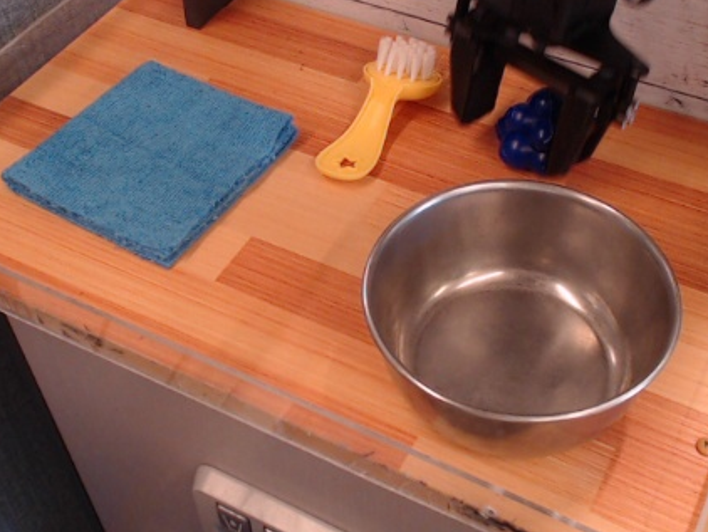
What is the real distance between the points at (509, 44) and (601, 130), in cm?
5.8
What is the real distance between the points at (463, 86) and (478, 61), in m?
0.01
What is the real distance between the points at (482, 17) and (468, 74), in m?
0.03
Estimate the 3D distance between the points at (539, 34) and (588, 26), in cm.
2.6
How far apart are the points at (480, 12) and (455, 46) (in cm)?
1.9
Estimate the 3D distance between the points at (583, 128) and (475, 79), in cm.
6.5
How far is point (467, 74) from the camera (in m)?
0.48
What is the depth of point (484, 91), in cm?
50.1
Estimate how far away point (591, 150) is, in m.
0.48
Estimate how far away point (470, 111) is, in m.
0.50
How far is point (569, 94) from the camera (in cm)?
44.5
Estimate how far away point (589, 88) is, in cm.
44.3
